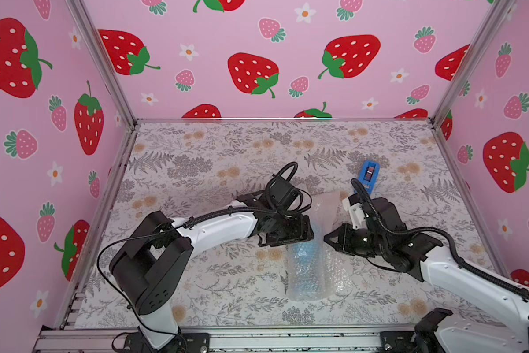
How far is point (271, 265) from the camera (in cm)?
88.8
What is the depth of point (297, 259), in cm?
81.4
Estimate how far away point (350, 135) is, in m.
1.203
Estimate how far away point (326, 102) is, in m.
1.217
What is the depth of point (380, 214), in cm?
65.3
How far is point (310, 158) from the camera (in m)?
1.124
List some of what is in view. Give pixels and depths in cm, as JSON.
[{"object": "aluminium rail frame", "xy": [256, 349], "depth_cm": 77.0}]
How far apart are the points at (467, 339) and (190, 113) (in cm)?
106.6
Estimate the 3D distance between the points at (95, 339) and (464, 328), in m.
0.820
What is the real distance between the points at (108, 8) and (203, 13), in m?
0.275
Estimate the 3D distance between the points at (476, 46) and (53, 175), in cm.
128.5
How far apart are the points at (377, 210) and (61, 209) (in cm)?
79.5
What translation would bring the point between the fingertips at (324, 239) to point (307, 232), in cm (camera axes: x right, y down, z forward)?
-5.3, -3.1, -5.5
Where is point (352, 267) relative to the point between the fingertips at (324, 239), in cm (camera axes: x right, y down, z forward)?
8.4, 8.8, 4.3
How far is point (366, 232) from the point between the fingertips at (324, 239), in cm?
13.8
